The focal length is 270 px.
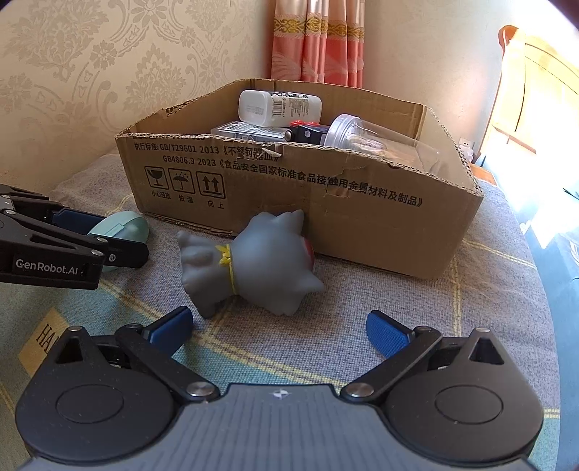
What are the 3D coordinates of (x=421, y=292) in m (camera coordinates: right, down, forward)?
(0.097, 0.030, 0.166)

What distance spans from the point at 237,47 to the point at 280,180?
62.6 cm

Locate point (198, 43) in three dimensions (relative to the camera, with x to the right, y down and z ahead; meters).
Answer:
(-0.167, -0.420, 0.416)

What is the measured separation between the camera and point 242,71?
614mm

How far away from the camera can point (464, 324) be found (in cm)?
14.8

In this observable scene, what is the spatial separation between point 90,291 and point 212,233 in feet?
0.344

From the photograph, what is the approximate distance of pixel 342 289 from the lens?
169 mm

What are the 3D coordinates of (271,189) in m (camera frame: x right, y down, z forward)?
(-0.005, -0.035, 0.156)

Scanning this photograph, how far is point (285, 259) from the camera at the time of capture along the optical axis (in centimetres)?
13.6

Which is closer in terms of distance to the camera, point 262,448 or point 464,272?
point 262,448

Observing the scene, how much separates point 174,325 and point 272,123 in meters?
0.244

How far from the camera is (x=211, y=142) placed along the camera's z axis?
14.6cm

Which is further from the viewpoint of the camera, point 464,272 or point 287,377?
point 464,272

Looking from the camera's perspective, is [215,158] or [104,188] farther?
[104,188]

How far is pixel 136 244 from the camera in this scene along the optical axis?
0.162 metres

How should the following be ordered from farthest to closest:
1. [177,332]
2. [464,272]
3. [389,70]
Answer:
[389,70], [464,272], [177,332]

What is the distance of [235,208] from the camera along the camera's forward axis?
0.578ft

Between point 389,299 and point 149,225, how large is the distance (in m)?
0.193

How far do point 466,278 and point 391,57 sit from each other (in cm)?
127.2

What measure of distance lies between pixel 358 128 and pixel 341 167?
101 mm

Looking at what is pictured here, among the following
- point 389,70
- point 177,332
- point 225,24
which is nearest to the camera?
point 177,332

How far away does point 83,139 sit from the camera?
0.922 ft

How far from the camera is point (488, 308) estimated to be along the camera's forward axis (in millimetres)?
154
